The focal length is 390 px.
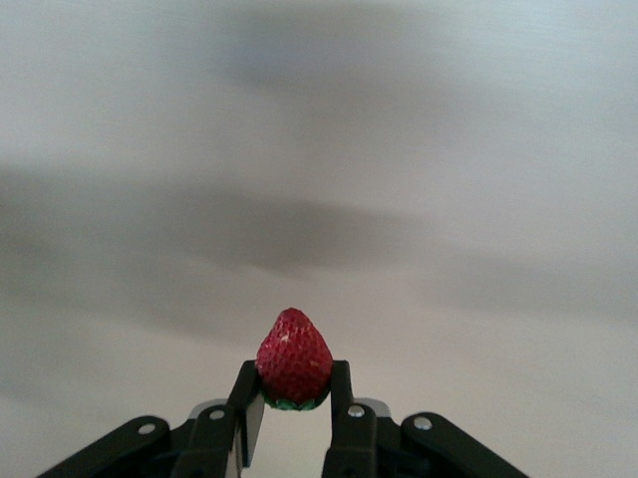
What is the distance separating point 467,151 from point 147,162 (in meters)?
0.193

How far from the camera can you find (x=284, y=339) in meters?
0.144

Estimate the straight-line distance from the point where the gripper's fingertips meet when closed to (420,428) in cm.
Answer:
7.0

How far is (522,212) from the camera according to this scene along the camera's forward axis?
21.0cm

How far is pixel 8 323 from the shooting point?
1.161 feet

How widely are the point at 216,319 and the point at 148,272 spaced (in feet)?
0.205

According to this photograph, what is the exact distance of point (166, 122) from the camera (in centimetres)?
23.0

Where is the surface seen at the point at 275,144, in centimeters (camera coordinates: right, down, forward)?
(-2.6, -5.5, 22.2)

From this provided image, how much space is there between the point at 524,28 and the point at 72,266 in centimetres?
33.8

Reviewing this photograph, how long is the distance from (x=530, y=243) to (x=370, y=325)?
11.4 centimetres

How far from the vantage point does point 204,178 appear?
24.2 cm

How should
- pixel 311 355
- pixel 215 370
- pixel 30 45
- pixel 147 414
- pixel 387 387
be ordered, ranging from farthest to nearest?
1. pixel 147 414
2. pixel 215 370
3. pixel 387 387
4. pixel 30 45
5. pixel 311 355

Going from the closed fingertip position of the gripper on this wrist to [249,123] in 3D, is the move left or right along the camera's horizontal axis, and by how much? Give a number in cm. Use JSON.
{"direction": "left", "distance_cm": 3.0}

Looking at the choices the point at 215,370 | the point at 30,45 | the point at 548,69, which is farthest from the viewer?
the point at 215,370

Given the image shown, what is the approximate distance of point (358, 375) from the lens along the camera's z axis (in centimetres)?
29.3

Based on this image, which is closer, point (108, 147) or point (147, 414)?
point (108, 147)

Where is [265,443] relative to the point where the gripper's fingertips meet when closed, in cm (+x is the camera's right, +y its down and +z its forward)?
(-4.1, 12.9, 19.3)

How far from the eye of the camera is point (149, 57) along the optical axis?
0.701 ft

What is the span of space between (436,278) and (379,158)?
84mm

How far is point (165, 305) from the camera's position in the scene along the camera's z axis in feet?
0.988

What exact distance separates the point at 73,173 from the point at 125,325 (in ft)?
0.433

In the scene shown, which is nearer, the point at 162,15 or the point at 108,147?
the point at 162,15

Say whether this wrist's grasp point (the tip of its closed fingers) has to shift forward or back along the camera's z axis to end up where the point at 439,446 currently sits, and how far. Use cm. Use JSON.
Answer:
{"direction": "back", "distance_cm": 6.5}

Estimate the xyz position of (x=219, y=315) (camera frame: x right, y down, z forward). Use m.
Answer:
(-0.078, 0.057, 0.294)

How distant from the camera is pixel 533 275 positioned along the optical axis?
22.6 centimetres

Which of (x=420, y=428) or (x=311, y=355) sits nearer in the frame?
(x=420, y=428)

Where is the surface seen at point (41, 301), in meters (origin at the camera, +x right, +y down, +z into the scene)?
(-0.242, 0.053, 0.331)
